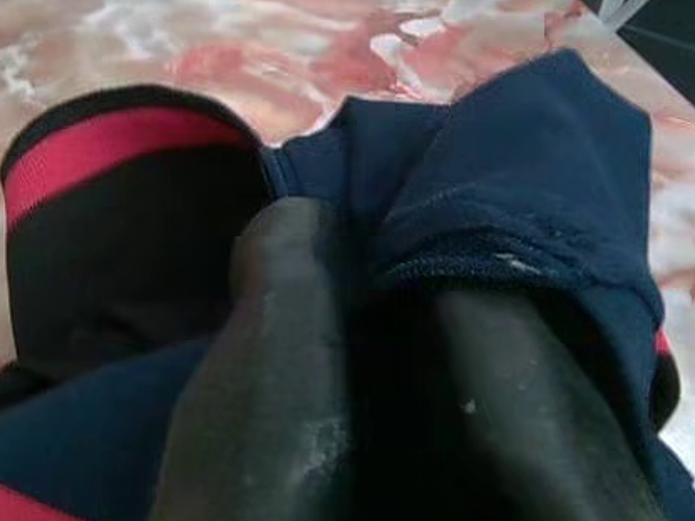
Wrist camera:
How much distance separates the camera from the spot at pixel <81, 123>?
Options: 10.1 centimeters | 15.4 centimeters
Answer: 15.4 centimeters
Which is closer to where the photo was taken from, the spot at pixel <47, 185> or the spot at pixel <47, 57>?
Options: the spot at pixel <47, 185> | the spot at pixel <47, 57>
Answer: the spot at pixel <47, 185>
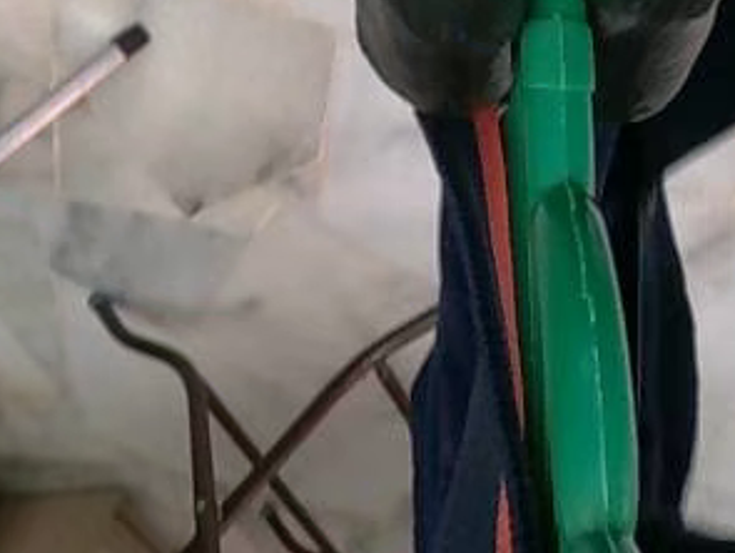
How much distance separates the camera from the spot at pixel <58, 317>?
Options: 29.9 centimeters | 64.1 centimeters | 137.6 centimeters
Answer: 137.6 centimeters
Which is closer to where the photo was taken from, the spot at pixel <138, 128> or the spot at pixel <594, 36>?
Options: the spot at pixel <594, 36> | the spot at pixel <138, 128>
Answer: the spot at pixel <594, 36>
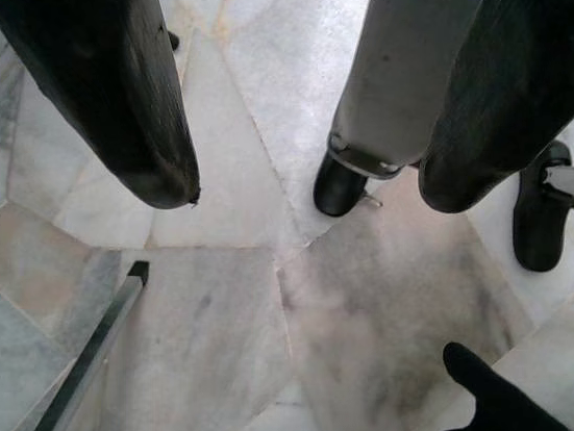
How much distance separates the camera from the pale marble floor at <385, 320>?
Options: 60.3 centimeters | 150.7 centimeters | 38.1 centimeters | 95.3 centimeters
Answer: 60.3 centimeters
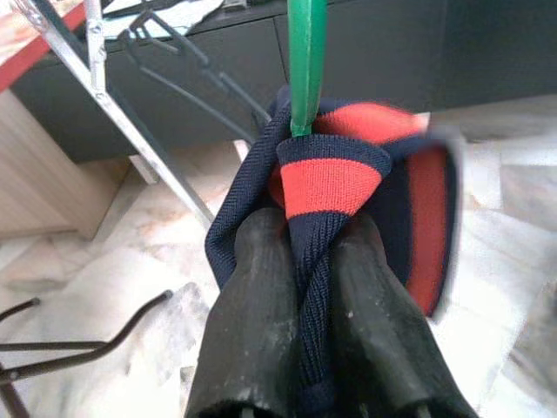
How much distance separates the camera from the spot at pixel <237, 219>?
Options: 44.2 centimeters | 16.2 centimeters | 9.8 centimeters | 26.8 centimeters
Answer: 9.8 centimeters
